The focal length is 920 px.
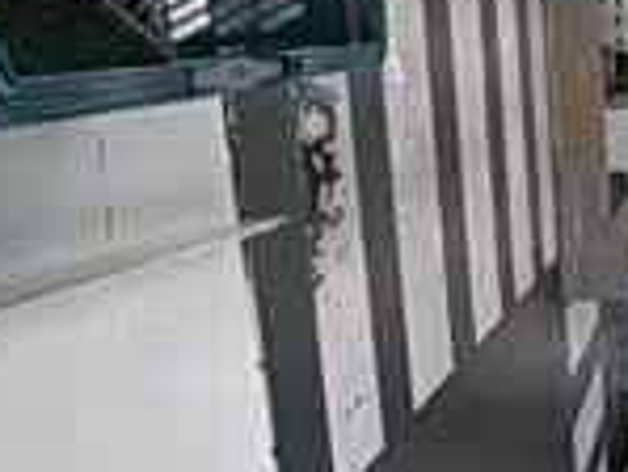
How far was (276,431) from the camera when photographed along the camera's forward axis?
7.606ft

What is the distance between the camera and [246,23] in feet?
1.642

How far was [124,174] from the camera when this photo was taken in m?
0.559

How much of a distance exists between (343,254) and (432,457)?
1111 millimetres

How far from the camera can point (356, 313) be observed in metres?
2.855

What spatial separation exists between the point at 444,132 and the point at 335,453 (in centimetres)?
164.7

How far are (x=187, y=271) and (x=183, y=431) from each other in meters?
0.100

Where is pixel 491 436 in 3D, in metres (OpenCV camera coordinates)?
(0.858, 0.972, 4.319)

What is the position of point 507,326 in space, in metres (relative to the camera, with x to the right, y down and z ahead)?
(1.042, 0.485, 4.801)

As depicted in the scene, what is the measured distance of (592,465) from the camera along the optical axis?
775.5 cm

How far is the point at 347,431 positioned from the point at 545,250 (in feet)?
11.320

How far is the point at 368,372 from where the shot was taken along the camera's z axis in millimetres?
2903

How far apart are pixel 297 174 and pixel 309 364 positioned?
0.513 m

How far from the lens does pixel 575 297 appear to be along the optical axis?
655.3cm

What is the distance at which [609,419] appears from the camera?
9040mm

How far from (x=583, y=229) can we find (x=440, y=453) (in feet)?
11.748

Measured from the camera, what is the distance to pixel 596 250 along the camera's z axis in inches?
261.85

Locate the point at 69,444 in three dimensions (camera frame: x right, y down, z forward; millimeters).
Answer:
(-122, 108, 494)
